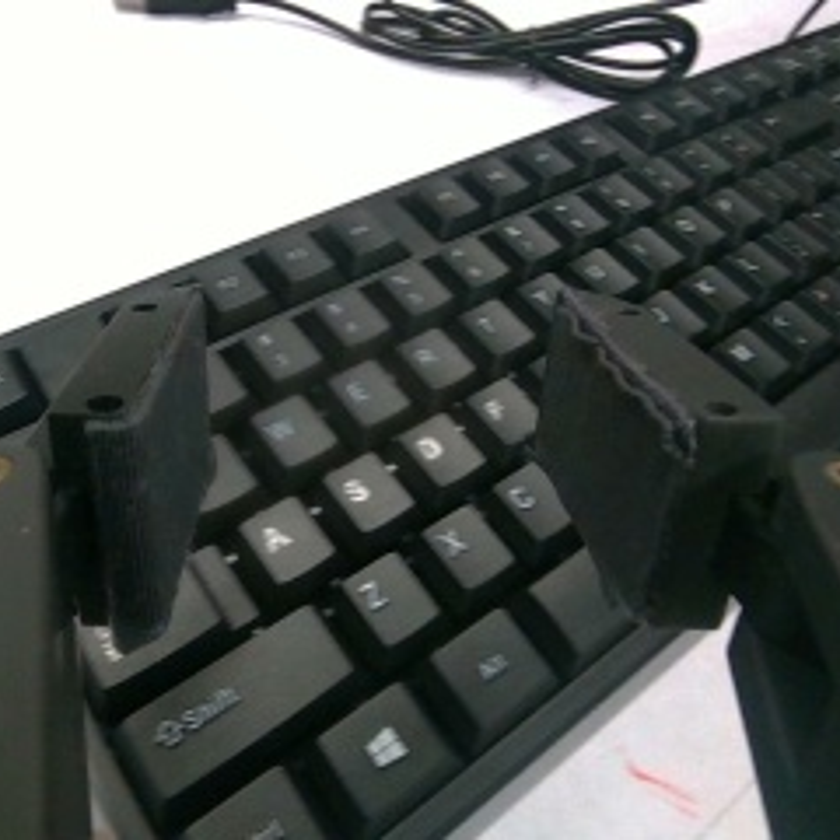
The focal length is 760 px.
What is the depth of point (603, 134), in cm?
22.7
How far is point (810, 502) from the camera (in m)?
0.069
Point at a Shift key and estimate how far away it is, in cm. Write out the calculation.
Position in the image: (204, 736)
Opposite edges: (135, 783), (342, 651)
Span in the image = √((342 − 135)² + (783 − 651)²) = 246 px
Real span ≈ 3.8 cm
Distance = focal length × real span / span in the image = 760 × 3.8 / 246 = 11.7 cm
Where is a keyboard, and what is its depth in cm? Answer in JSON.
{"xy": [813, 201], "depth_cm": 22.7}
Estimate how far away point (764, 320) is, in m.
0.190
